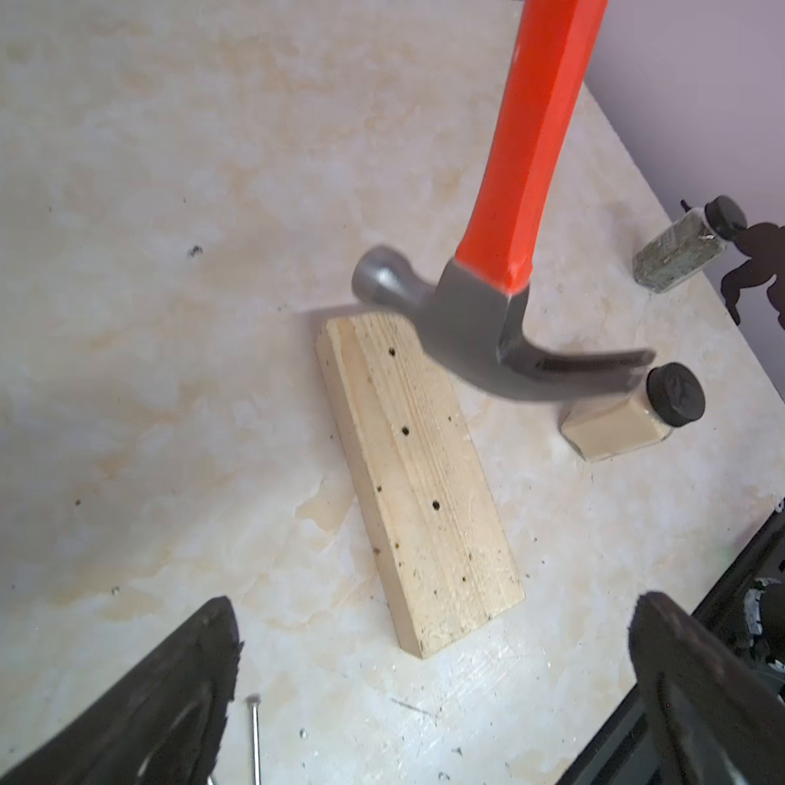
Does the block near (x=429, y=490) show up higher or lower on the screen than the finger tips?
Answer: higher
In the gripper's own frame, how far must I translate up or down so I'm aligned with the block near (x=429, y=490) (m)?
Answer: down 0.099
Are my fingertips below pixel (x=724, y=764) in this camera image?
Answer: no
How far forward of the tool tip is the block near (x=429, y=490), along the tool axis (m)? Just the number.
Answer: 0.157
